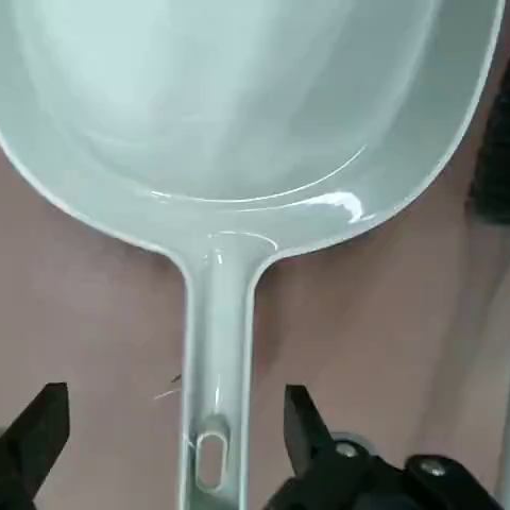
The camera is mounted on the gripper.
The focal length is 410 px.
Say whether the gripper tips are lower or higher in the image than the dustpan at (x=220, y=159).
lower
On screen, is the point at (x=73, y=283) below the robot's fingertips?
no
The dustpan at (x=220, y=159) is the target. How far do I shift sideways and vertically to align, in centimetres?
1.7 to the right, 9.5 up
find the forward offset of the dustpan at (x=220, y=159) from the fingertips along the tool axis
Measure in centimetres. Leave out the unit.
7.3
